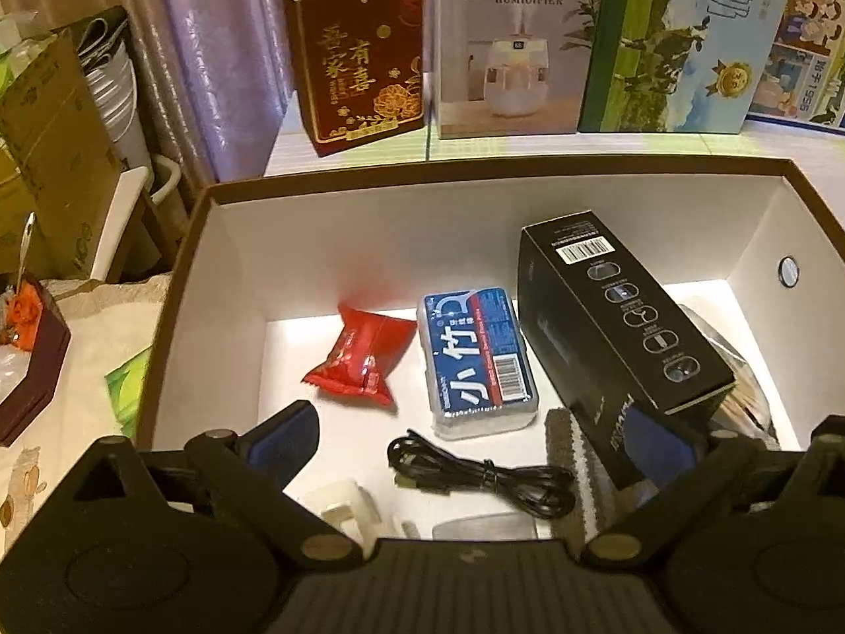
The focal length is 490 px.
### Would a 4 inches slot accommodate the blue floss box near (x=482, y=360) widthwise?
Yes.

### Which of the two, the humidifier box near (x=511, y=33) or the red packet, is further from the camera?
humidifier box

### Do you think the red gift box near (x=360, y=59) or the black carton is closer to the camera?
black carton

### Quick question, how long is the blue floss box near (x=482, y=360) in inches? Leave out the unit.
3.4

